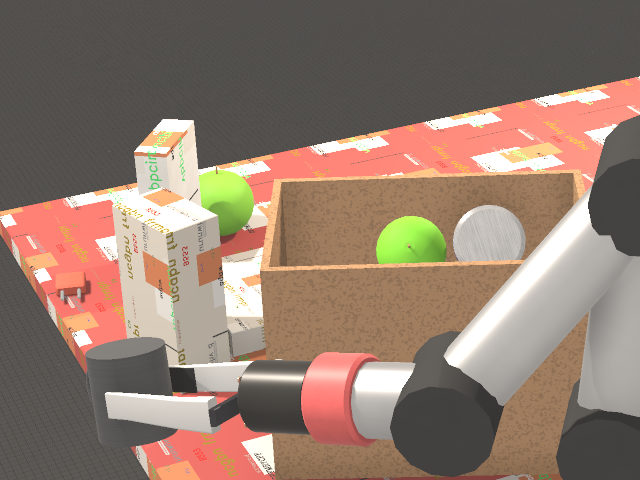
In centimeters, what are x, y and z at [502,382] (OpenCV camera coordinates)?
(13.3, 10.4, 128.5)

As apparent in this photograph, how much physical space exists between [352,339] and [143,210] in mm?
307

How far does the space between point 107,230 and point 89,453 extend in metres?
0.795

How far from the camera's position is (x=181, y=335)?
178.1 cm

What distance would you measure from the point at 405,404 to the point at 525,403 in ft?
1.165

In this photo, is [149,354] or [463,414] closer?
[463,414]

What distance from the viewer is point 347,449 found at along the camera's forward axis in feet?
5.378

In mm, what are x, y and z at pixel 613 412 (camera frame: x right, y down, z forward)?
(221, 130, 1332)

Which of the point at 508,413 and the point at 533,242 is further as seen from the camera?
the point at 533,242

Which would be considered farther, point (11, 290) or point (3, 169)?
point (3, 169)

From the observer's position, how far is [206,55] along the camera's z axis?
4557 mm

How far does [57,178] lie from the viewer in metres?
3.890

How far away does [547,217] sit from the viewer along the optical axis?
1.739m

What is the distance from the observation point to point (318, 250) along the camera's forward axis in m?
1.765

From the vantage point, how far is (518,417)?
1.616 metres

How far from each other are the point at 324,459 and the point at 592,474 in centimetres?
36.2

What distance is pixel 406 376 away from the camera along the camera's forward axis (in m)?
1.314
